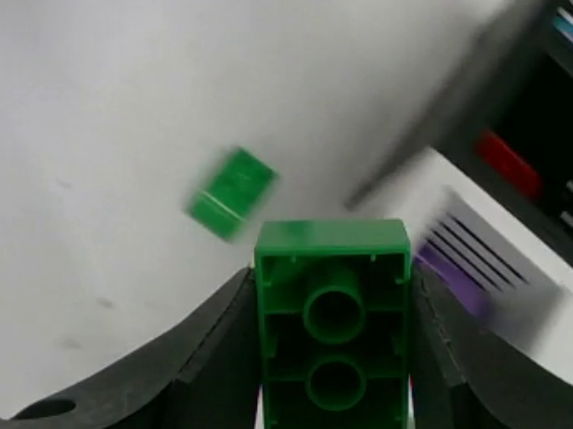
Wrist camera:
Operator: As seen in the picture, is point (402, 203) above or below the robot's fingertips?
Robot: Point (402, 203) appears above the robot's fingertips in the picture.
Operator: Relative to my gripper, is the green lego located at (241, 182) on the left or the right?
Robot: My answer: left.
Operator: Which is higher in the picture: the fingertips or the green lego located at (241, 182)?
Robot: The green lego located at (241, 182) is higher in the picture.
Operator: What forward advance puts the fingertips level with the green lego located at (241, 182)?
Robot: Something like 17 cm.
